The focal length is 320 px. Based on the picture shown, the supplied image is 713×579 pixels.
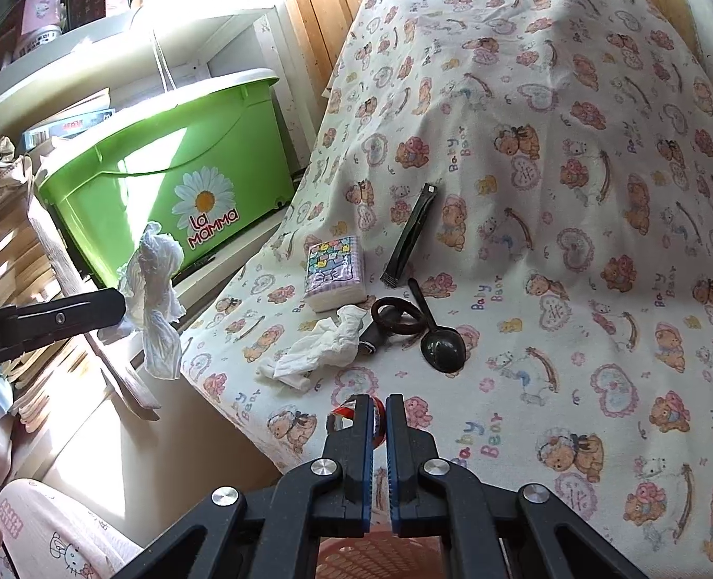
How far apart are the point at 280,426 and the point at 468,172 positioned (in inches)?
9.56

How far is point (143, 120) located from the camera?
0.329 m

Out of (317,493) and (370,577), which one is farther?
(370,577)

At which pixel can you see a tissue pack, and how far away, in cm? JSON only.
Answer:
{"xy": [334, 272], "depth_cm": 28.7}

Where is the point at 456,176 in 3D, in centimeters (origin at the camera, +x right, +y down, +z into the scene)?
(8.4, -9.8, 25.5)

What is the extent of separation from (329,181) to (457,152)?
19.3 cm

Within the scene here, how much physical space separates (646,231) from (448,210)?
0.568 feet

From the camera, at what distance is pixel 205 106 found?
15.95 inches

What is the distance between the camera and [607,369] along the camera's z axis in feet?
0.473

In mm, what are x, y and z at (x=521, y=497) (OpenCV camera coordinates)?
(40, 50, 59)

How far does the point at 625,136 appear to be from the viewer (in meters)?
0.172

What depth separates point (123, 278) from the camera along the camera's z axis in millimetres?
136

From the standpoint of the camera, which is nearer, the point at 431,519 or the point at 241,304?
the point at 431,519

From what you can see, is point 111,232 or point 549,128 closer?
point 549,128

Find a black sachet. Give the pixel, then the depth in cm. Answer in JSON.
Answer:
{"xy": [409, 235], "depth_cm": 28.5}

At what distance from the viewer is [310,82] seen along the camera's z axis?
1.694ft

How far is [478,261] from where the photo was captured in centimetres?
25.7

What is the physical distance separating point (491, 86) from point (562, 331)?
0.206 meters

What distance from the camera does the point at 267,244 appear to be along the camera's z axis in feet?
1.542

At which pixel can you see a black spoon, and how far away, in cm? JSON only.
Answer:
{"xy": [442, 349], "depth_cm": 20.7}

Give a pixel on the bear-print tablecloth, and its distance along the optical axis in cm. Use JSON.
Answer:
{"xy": [587, 282], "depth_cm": 20.8}
